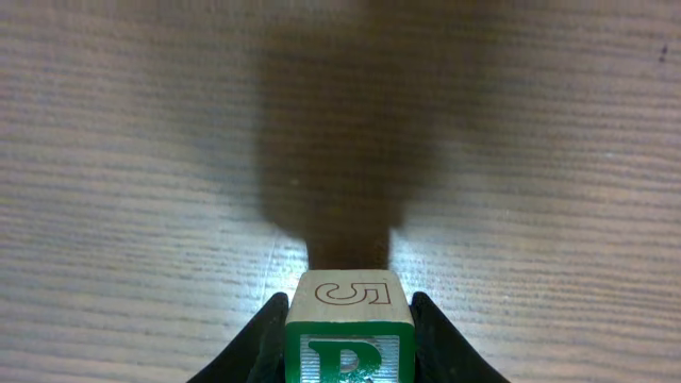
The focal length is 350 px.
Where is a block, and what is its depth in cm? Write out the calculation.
Pixel: (351, 345)
Edge pixels: (285, 326), (413, 326)
Apparent size = 413 - 285 = 128 px
Actual size ≈ 2.7 cm
Depth = focal length × actual size / apparent size = 350 × 2.7 / 128 = 7.4 cm
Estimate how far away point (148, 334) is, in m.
0.126
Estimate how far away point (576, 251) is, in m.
0.118
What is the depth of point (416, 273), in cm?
12.0
